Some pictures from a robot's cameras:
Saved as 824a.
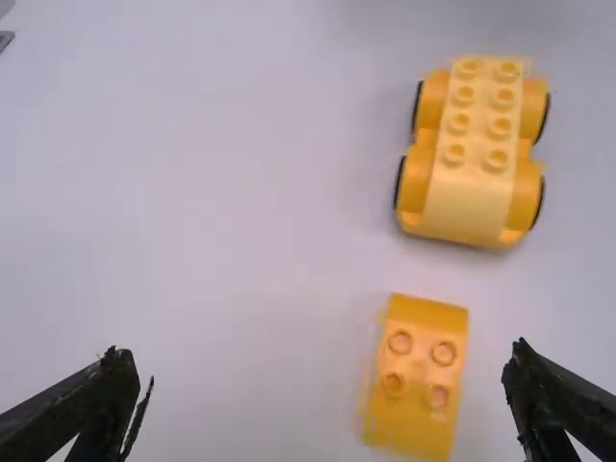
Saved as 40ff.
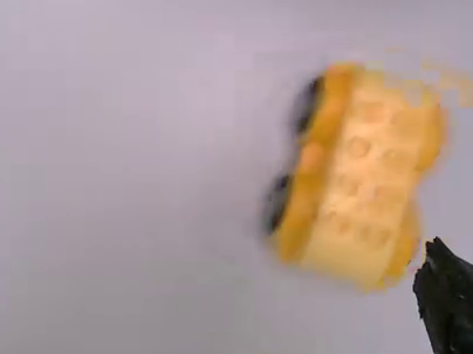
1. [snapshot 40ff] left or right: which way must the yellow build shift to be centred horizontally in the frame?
left
